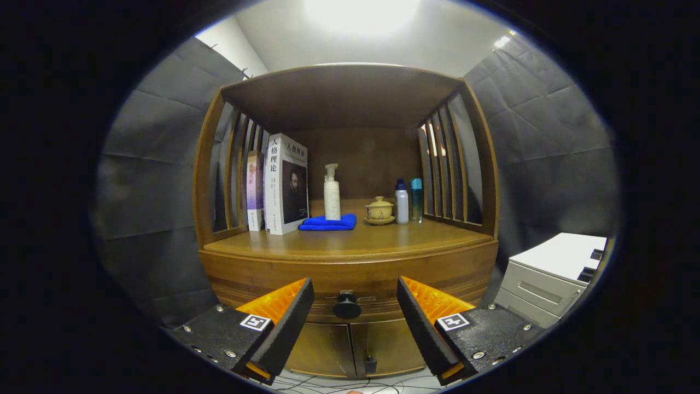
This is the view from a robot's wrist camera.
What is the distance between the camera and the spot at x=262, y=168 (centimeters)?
42.9 cm

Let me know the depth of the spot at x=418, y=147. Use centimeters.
59.1 cm

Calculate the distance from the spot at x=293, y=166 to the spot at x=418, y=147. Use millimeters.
438 mm

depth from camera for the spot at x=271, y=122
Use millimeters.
460 mm

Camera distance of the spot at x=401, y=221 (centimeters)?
47.4 cm

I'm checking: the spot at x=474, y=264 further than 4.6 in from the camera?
yes

